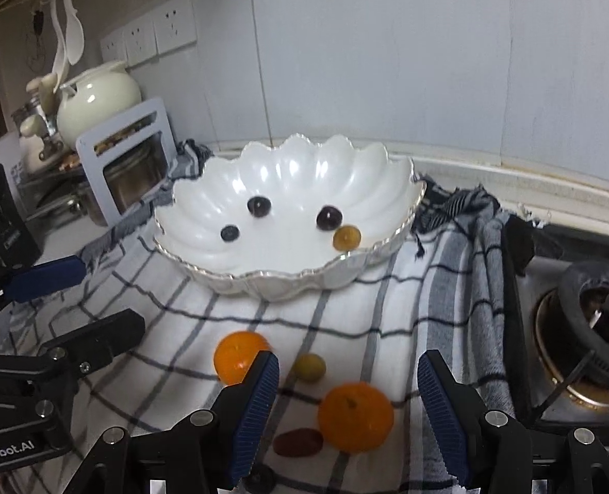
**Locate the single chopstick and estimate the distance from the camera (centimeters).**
single chopstick not found

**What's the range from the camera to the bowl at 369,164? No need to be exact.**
39 centimetres

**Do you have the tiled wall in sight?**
yes

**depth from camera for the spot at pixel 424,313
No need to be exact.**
23 centimetres

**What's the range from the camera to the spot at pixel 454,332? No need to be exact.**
22 centimetres

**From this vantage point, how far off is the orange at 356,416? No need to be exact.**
16 centimetres

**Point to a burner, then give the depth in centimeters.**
601,323, 16 centimetres

